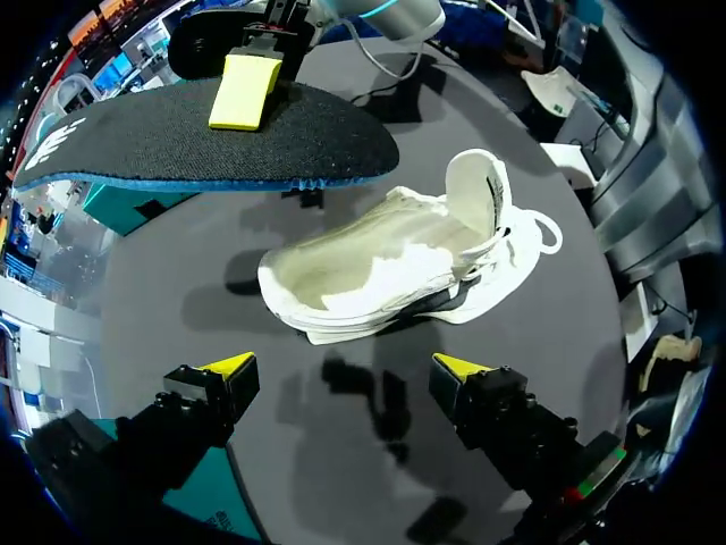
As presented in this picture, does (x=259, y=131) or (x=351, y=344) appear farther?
(x=351, y=344)

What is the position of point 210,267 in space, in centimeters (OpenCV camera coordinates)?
(-20.2, -0.6, 29.2)

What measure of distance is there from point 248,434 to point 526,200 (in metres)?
0.48

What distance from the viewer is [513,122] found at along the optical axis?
0.34 metres

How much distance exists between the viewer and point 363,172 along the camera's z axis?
0.10 metres

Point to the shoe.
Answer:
(397, 267)

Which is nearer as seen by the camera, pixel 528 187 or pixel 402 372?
pixel 402 372

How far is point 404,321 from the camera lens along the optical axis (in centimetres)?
24.6

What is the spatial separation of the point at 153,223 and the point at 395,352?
48.5cm

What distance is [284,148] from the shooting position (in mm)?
81

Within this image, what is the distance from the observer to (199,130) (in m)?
0.07

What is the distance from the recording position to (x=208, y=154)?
65mm

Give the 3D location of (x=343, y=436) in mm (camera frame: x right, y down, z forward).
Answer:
(-13, 173, 210)

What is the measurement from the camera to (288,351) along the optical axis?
246 mm

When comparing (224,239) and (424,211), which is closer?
(424,211)

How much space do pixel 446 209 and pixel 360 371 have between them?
17.5 cm

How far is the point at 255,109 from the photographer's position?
0.07m

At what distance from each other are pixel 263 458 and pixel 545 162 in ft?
2.03
